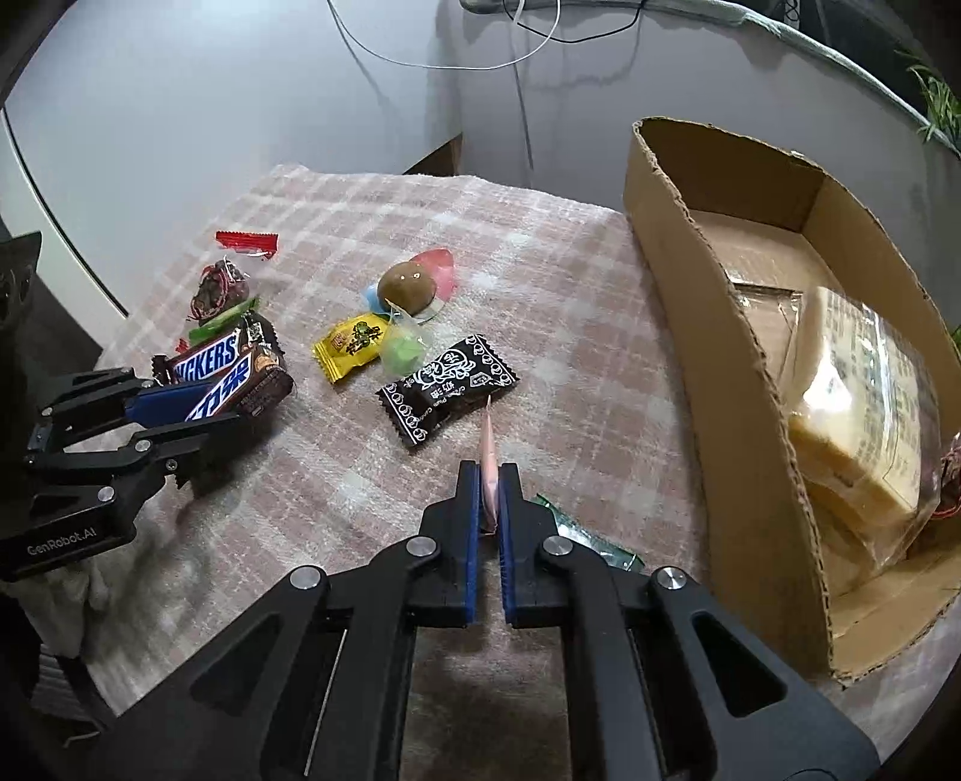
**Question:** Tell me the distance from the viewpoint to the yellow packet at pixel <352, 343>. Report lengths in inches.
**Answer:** 6.0 in

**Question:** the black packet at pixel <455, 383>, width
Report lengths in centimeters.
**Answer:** 2.3 cm

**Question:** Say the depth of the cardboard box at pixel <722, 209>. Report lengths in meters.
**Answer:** 0.194 m

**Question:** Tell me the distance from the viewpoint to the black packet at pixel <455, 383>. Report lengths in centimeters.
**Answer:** 13.8 cm

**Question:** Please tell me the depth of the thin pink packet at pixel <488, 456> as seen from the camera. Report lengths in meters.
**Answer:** 0.125 m

